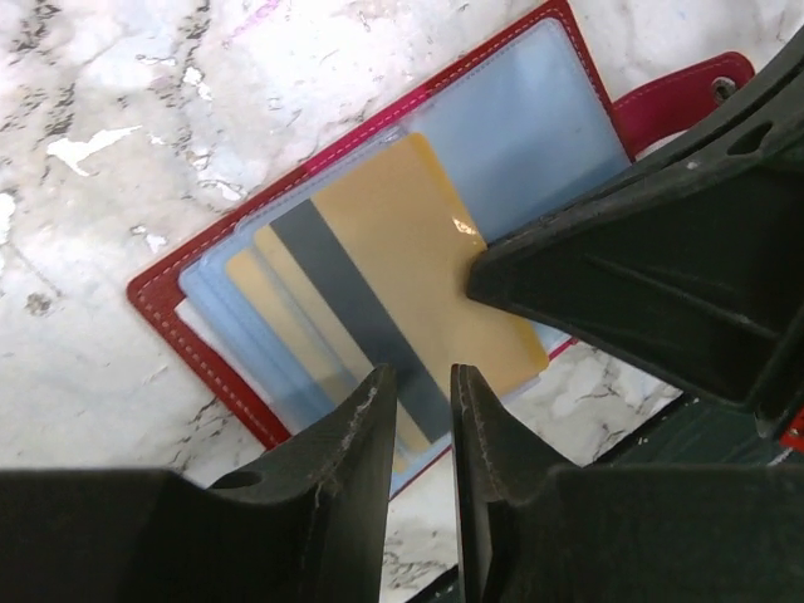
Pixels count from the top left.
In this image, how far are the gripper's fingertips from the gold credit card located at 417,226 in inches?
1.8 in
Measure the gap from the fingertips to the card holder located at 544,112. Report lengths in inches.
3.8 in
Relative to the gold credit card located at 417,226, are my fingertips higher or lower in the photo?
lower
